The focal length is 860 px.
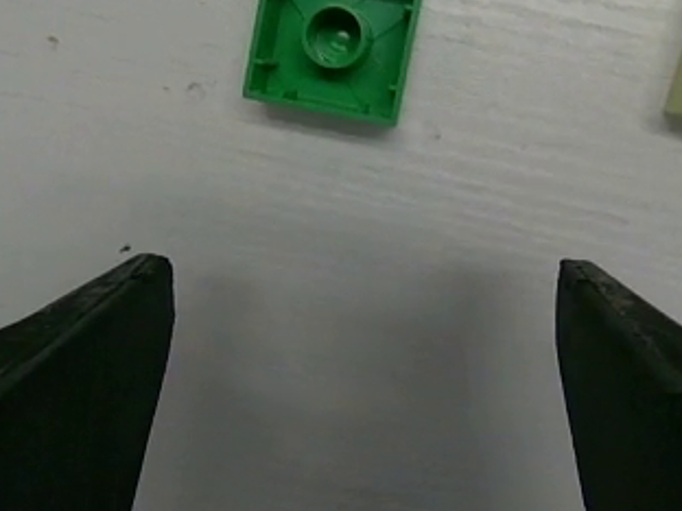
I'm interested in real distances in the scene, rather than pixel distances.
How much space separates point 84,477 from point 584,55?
0.439 feet

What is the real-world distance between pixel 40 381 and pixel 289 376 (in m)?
0.110

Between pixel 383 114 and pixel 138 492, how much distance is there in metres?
0.110

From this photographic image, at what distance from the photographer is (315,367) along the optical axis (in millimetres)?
206

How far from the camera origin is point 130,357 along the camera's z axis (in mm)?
133

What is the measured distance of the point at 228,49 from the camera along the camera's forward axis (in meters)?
0.192

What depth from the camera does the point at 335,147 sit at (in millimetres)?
195

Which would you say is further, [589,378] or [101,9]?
[101,9]

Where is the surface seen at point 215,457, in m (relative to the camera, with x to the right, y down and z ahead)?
(-0.030, 0.048, 0.212)

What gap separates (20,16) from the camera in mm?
195

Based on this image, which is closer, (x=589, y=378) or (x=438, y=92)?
(x=589, y=378)

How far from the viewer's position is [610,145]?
7.44 inches

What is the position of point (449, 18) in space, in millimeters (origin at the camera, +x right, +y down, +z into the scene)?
(24, -53, 187)

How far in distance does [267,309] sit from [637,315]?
4.23 inches

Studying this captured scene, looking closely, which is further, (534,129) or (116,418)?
(534,129)

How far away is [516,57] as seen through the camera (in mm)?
187

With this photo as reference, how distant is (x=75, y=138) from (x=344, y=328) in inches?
3.00

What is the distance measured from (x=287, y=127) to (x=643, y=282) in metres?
0.089

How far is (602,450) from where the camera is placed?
116 millimetres

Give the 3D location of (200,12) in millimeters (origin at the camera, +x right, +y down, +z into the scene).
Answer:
(-32, -55, 191)

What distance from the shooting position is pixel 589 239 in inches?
7.63
